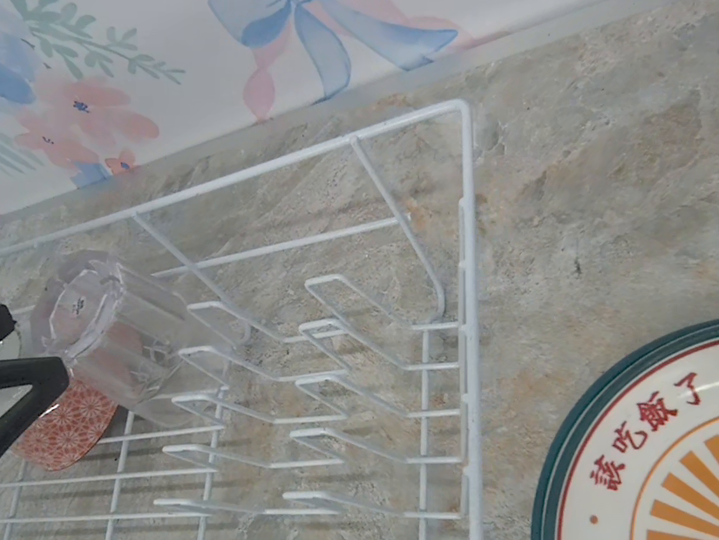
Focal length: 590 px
Checking: how far is the point at (254, 328) from my camera right now?
(A) 16.8 inches
(B) 36.1 inches
A
Which one is closer to the lens, the point at (652, 282) or the point at (292, 144), in this image?
(A) the point at (652, 282)
(B) the point at (292, 144)
A
Which is further off, the point at (502, 71) or the point at (237, 222)?
(A) the point at (502, 71)
(B) the point at (237, 222)
B
Looking at this photo, is the point at (166, 177) or the point at (50, 393) farther from where the picture was taken?
(A) the point at (166, 177)
(B) the point at (50, 393)
A
What's the length of the vector from the point at (292, 144) to the point at (652, 282)?
(A) 11.6 inches
(B) 4.1 inches
(C) 6.9 inches
A
